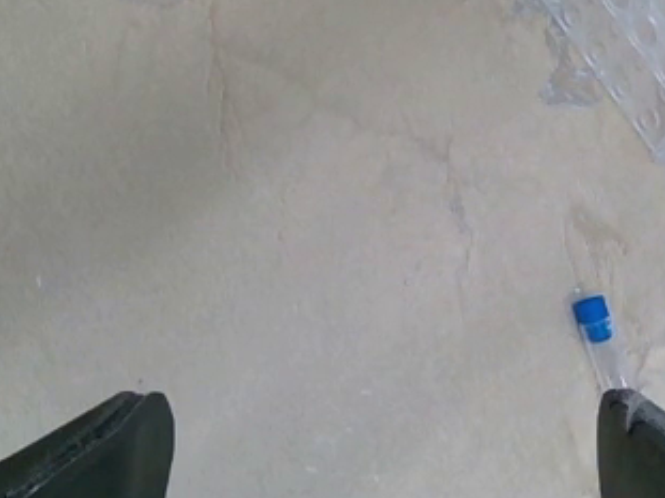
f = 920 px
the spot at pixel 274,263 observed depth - 31.1 cm.
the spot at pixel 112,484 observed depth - 12.2 cm.
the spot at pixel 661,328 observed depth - 38.6 cm.
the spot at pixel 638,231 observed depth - 38.7 cm.
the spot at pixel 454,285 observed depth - 34.1 cm.
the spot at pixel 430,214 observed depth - 34.1 cm.
